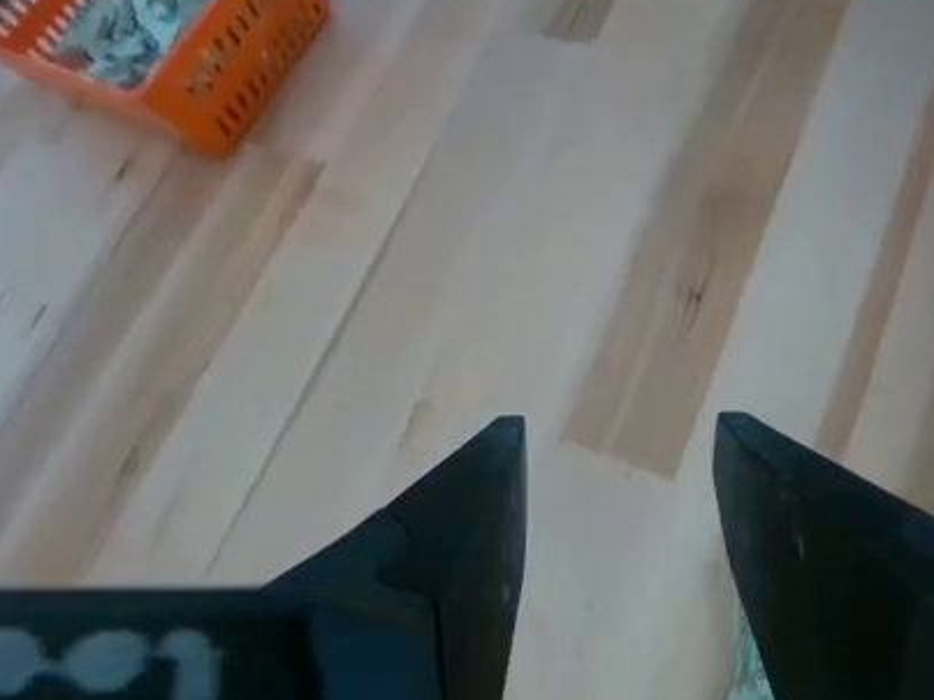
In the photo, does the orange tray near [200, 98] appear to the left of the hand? yes
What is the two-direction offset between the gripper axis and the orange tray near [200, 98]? You'd move 15.3 cm to the left and 3.6 cm up.
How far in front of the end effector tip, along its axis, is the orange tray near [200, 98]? 20.9 cm ahead.
